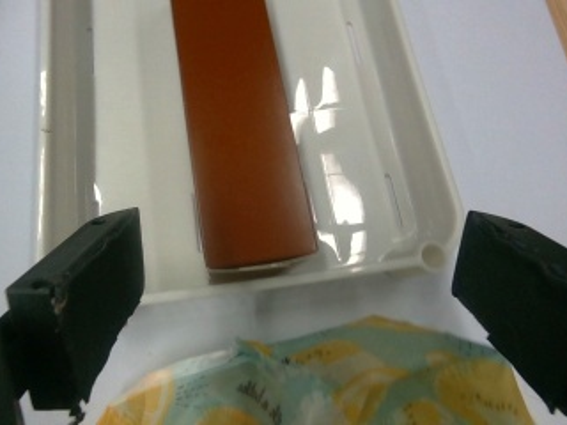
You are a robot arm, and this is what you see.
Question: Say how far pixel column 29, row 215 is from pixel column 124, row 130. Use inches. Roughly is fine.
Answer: 3 inches

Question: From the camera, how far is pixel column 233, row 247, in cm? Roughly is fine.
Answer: 16 centimetres

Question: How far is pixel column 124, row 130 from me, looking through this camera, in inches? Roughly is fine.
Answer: 9 inches

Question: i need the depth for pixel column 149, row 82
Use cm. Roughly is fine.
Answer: 23 centimetres

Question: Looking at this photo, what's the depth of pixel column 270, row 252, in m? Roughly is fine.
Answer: 0.16 metres

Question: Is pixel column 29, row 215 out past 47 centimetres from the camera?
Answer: No

